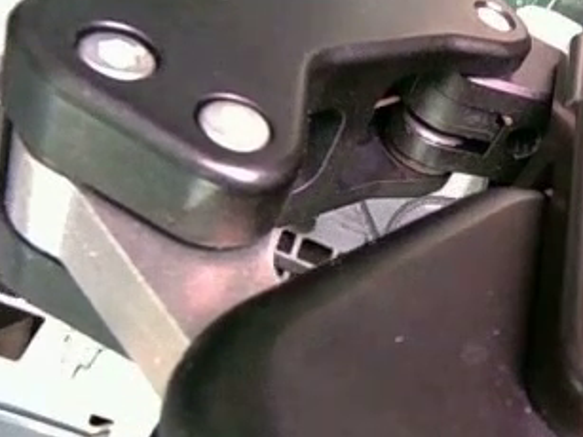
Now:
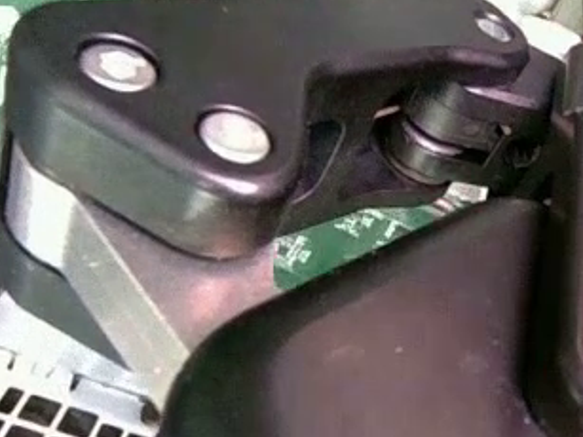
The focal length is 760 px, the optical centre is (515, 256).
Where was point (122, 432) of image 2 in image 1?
hidden
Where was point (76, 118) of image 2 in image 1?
moved
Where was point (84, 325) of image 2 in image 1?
on the gripper
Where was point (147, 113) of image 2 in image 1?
on the gripper
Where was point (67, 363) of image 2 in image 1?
hidden
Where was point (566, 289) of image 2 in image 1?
on the gripper
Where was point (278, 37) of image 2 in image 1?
on the gripper
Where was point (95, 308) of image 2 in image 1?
on the gripper
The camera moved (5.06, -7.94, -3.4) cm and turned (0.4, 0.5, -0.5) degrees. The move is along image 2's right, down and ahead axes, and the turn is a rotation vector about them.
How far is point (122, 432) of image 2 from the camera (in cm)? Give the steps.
Match in image 1: hidden, so can't triangulate
Estimated depth: about 28.0 cm
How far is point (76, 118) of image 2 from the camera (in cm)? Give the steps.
Match in image 1: it moved, so can't triangulate
Estimated depth: about 6.3 cm
